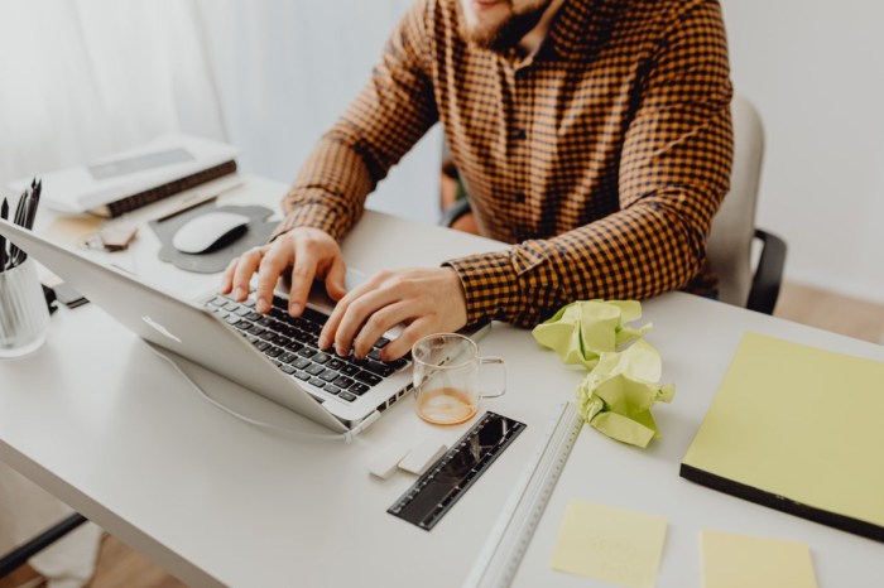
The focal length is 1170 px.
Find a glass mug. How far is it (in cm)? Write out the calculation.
Position in the image: (450, 377)
Edge pixels: (447, 333), (451, 424)
Size in pixels = sqrt((451 - 447)^2 + (424 - 333)^2) = 91 px
True size: about 8.1 cm
Distance from the camera = focal length * true size / size in pixels = 1170 * 8.1 / 91 = 104.1 cm
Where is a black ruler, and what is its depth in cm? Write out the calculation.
Position in the image: (456, 471)
Edge pixels: (406, 520), (512, 419)
Size in pixels = sqrt((512 - 406)^2 + (520 - 419)^2) = 146 px
True size: about 12.0 cm
Distance from the camera = focal length * true size / size in pixels = 1170 * 12.0 / 146 = 96.2 cm
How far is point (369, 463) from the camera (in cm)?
96.4
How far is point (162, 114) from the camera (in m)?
1.828
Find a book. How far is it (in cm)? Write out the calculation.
Position in the image: (135, 176)
Edge pixels: (11, 188), (236, 153)
Size in pixels = sqrt((236 - 11)^2 + (188 - 153)^2) = 228 px
True size: about 28.2 cm
Distance from the camera = focal length * true size / size in pixels = 1170 * 28.2 / 228 = 144.7 cm
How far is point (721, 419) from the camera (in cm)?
99.6
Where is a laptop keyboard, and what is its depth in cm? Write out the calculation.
Position in the image: (304, 348)
Edge pixels: (209, 300), (380, 381)
Size in pixels = sqrt((380 - 209)^2 + (381 - 300)^2) = 189 px
True size: about 17.5 cm
Distance from the camera = focal length * true size / size in pixels = 1170 * 17.5 / 189 = 108.3 cm
